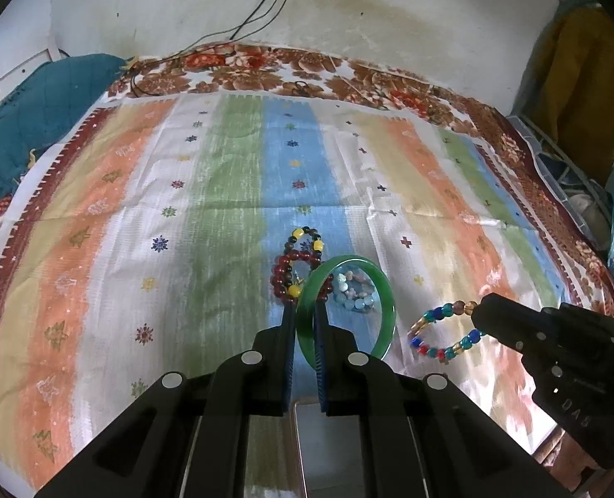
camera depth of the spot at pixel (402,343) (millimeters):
263
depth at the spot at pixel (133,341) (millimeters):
200
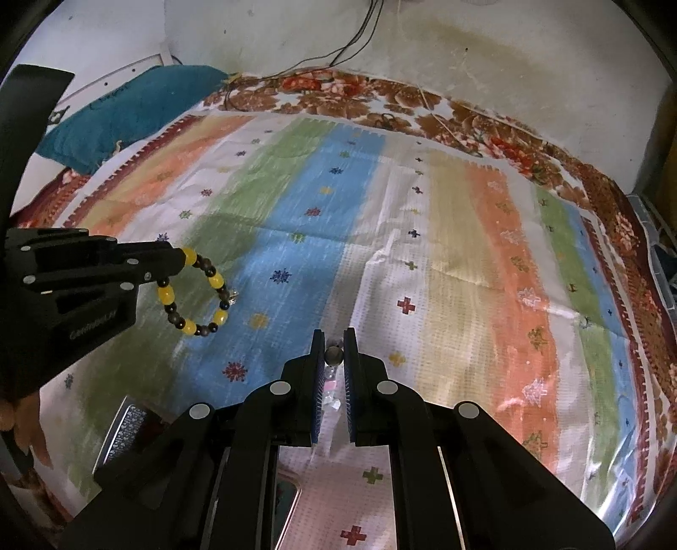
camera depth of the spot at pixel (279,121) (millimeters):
544
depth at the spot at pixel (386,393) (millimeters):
76
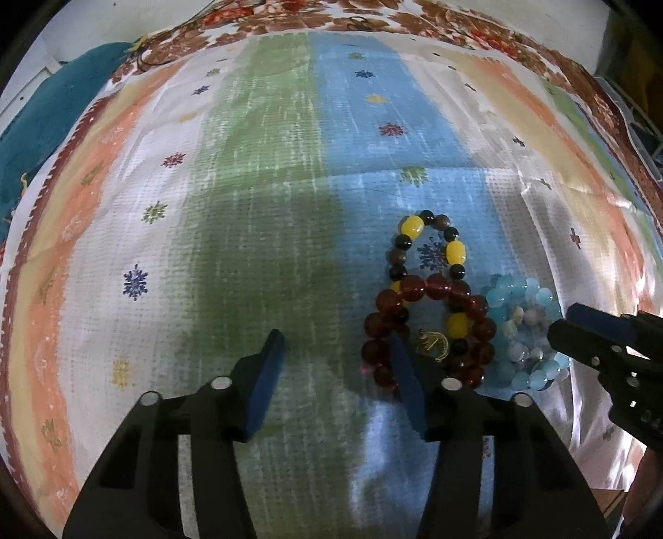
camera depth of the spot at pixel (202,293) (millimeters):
127
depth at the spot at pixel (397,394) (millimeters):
111
